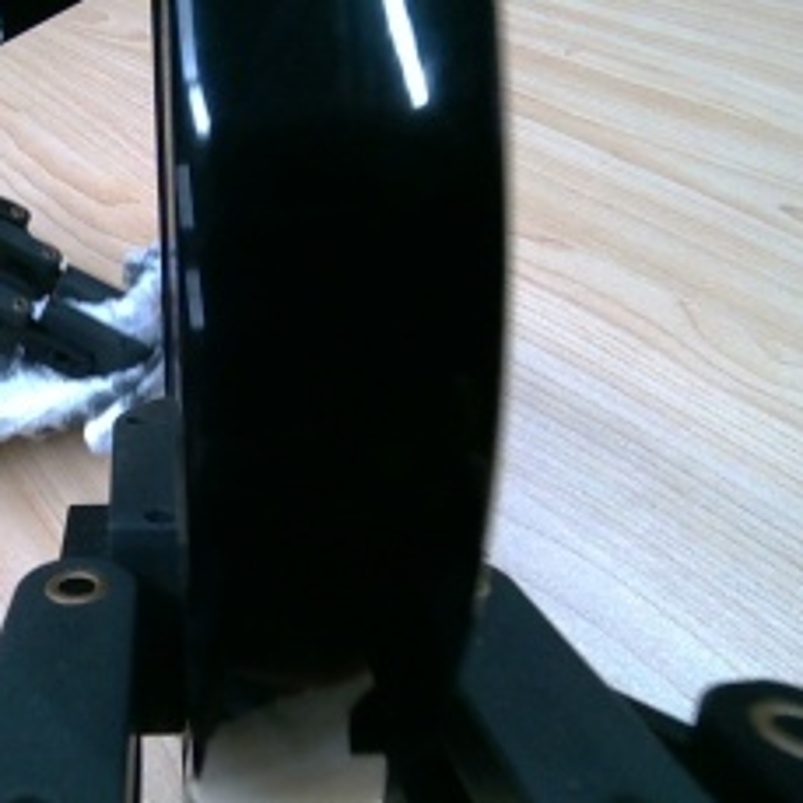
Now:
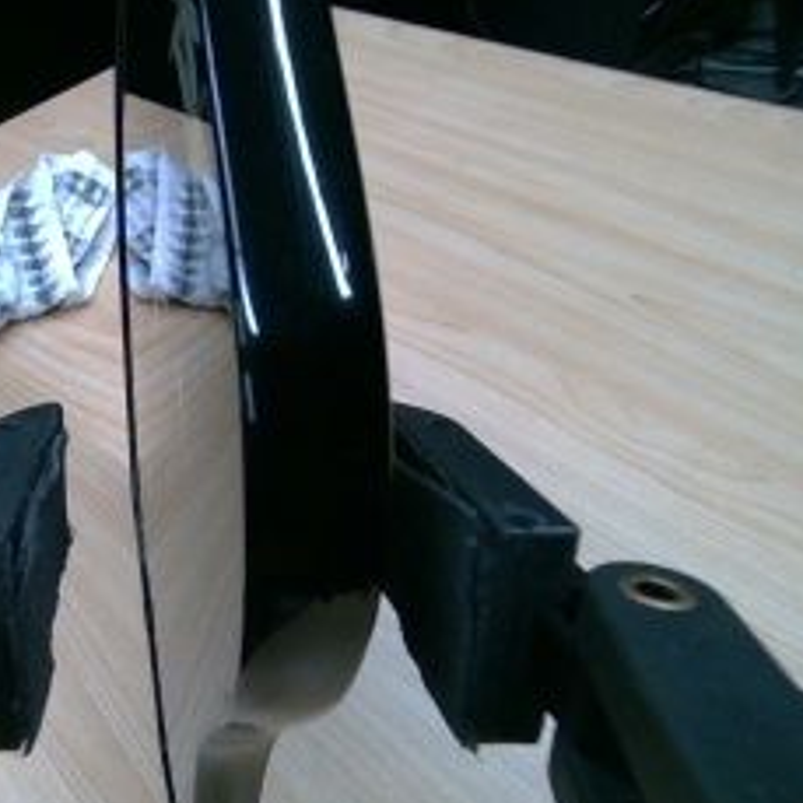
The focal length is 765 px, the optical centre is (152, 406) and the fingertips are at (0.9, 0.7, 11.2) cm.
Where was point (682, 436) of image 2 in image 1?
out of view
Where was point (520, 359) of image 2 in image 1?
[632, 282]
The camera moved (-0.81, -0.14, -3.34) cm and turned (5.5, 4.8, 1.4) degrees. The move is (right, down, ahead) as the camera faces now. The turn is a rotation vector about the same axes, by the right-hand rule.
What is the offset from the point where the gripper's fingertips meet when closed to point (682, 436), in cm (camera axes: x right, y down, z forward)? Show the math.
Same point in image 1: out of view, so can't triangulate
Depth ≈ 28.0 cm
Right of the camera ≈ 19.6 cm
Down from the camera ≈ 1.1 cm
Offset = (right, down, depth) - fingertips = (19.6, 1.1, 28.0) - (0.9, 0.7, 11.2) = (18.7, 0.4, 16.8) cm
Between the fingers? no
